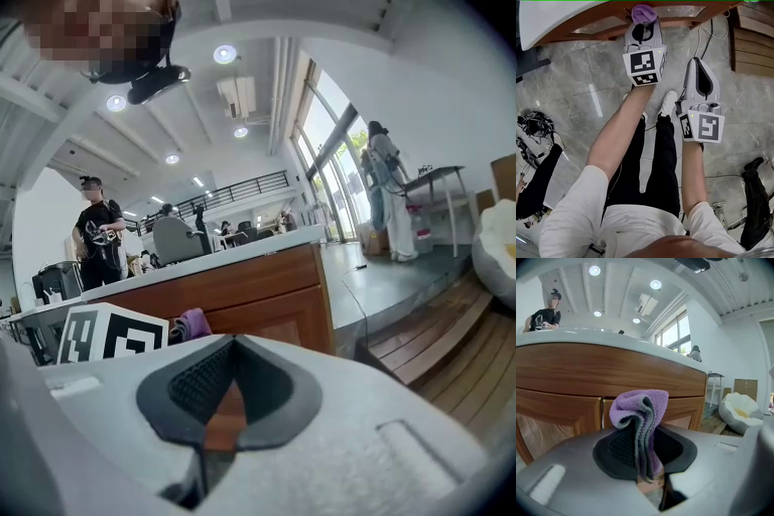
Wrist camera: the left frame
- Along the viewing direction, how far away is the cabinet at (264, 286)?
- Depth: 26.1 cm.
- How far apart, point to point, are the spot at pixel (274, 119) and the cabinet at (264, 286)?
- Roughly 641.3 cm in a straight line.
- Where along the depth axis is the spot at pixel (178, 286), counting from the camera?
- 25.6 cm, roughly.
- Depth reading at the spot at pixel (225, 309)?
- 25.9 cm or so.
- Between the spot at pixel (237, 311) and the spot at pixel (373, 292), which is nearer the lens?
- The nearer one is the spot at pixel (237, 311).
